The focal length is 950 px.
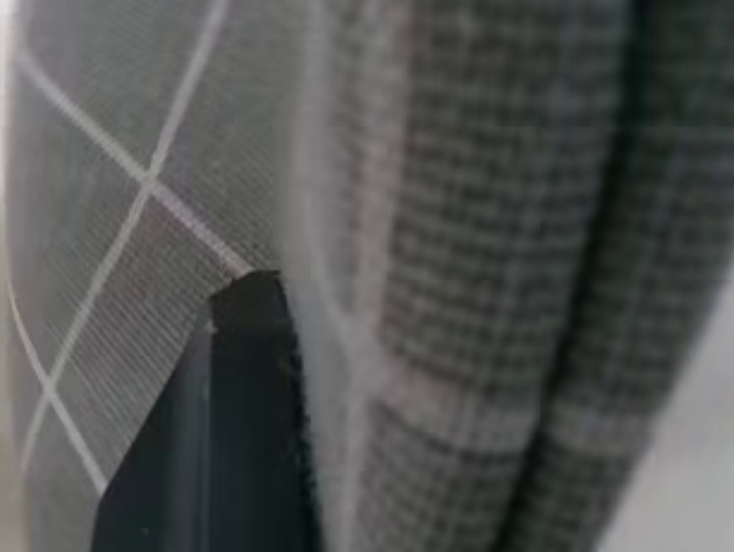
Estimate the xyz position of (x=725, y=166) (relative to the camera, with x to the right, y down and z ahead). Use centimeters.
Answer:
(1.9, -0.6, 5.4)

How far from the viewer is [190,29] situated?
10.5cm

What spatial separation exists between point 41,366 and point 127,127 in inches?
1.42

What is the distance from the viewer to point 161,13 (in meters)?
0.11

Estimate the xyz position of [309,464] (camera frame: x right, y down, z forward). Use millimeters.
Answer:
(-4, 13, 64)

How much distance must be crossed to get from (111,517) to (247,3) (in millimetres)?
61

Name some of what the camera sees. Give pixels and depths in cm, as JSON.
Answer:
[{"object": "white-gridded fabric", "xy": [474, 146], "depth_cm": 5.3}]

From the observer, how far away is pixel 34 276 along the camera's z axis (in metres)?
0.12

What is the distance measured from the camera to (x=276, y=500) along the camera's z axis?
0.06 metres

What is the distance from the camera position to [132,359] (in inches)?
4.33

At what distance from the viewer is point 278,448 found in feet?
0.21

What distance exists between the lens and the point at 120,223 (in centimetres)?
11.0

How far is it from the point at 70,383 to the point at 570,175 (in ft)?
0.27

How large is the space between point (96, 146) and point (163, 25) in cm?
1.8

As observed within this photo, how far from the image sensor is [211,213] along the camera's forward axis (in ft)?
0.34
